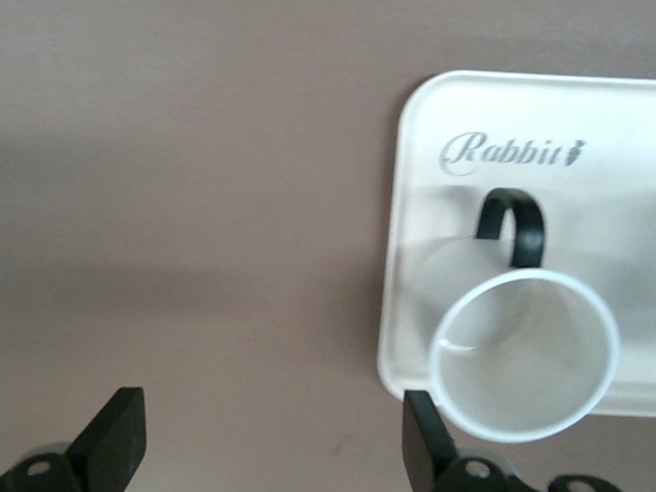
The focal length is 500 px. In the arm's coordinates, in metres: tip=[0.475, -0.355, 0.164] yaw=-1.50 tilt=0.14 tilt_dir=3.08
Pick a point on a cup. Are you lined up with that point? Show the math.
Cup: at (525, 339)
Going straight down, the gripper lands at: (293, 267)
Error right in the picture ≈ 0.153 m
Error up in the picture ≈ -0.049 m
Picture right, in the arm's axes = (cos(yaw), sin(yaw)) = (cos(-1.50), sin(-1.50)) = (0.071, -0.997)
Picture up, in the arm's axes = (-sin(yaw), cos(yaw)) = (0.997, 0.071)
Move = error right · picture right + error up · picture up = 0.153 · (0.071, -0.997) + (-0.049) · (0.997, 0.071) = (-0.038, -0.156) m
New position = tip + move = (0.475, -0.355) + (-0.038, -0.156) = (0.437, -0.511) m
Length of the move = √((-0.038)² + (-0.156)²) = 0.161 m
Lined up (within 0.02 m)? 0.161 ≥ 0.02, so no
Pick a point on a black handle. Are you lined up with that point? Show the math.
Black handle: at (528, 246)
Going straight down, the gripper lands at: (293, 267)
Error right in the picture ≈ 0.123 m
Error up in the picture ≈ 0.031 m
Picture right, in the arm's axes = (cos(yaw), sin(yaw)) = (cos(-1.50), sin(-1.50)) = (0.071, -0.997)
Picture up, in the arm's axes = (-sin(yaw), cos(yaw)) = (0.997, 0.071)
Move = error right · picture right + error up · picture up = 0.123 · (0.071, -0.997) + 0.031 · (0.997, 0.071) = (0.040, -0.120) m
New position = tip + move = (0.475, -0.355) + (0.040, -0.120) = (0.515, -0.475) m
Length of the move = √(0.040² + (-0.120)²) = 0.126 m
Lined up (within 0.02 m)? 0.126 ≥ 0.02, so no
